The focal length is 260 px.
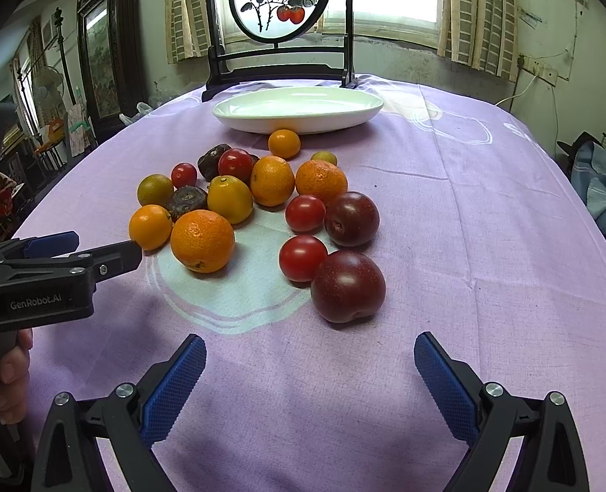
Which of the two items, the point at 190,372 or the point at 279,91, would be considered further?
the point at 279,91

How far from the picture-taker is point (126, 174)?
305mm

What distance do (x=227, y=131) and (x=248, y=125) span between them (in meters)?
0.100

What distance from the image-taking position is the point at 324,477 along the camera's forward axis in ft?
0.282

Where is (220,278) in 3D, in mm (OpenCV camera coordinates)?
(-57, 22, 173)

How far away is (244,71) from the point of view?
1.780ft

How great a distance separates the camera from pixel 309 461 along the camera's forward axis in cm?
9.3

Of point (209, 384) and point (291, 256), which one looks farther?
point (291, 256)

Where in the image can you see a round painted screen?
(280, 6)

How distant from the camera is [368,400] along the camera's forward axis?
113 millimetres

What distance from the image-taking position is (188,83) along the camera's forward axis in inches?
47.37

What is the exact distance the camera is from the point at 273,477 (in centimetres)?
8.7

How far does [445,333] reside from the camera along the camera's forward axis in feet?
0.439

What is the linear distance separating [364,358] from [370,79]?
665mm

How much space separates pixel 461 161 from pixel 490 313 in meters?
0.223

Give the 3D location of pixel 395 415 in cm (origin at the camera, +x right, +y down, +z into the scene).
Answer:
(4.7, 8.5, 10.5)

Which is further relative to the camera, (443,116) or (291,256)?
(443,116)

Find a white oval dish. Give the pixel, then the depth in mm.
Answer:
(297,108), 404 mm

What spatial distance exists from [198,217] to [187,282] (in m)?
0.047
